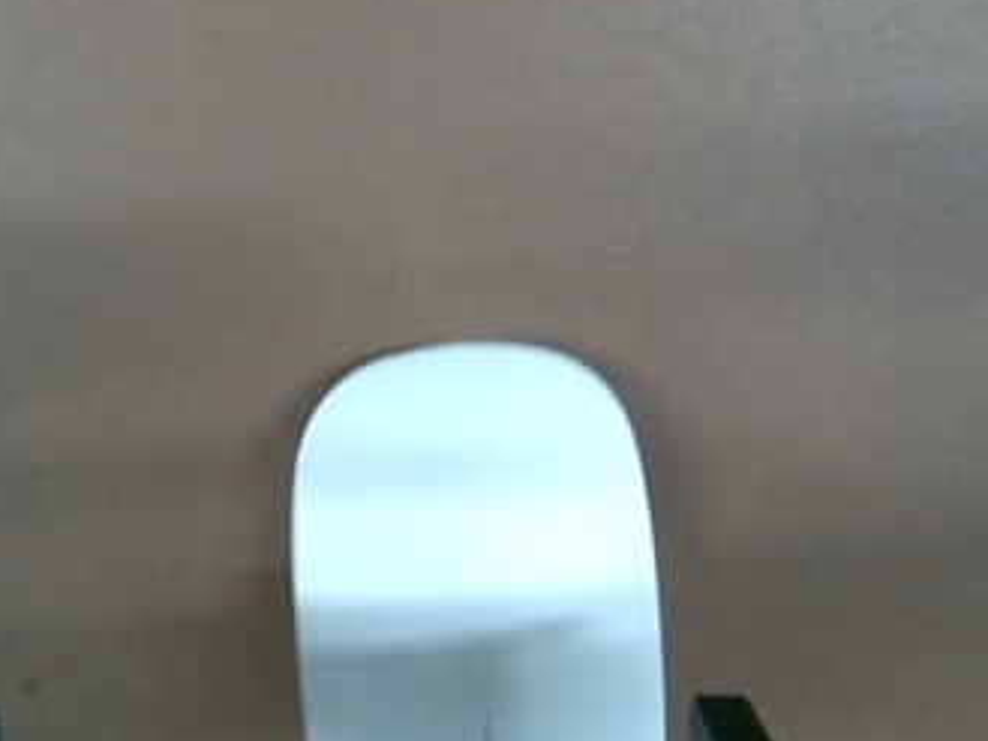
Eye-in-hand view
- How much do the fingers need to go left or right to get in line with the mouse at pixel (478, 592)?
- 0.7 in right
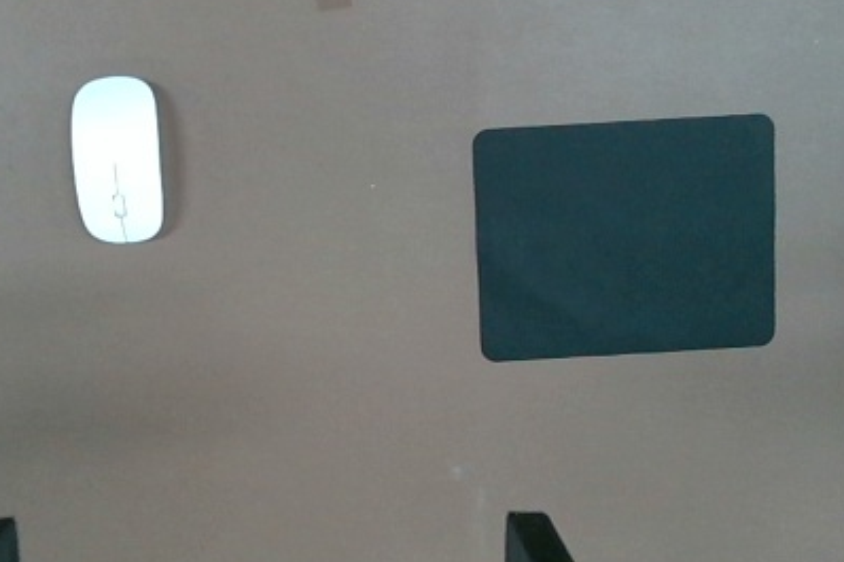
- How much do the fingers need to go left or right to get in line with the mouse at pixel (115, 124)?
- 5.0 in left
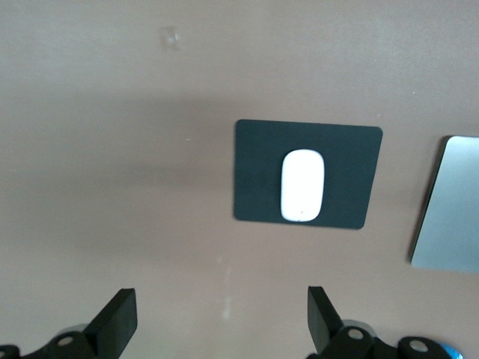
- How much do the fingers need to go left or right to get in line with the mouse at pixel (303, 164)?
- 3.9 in right
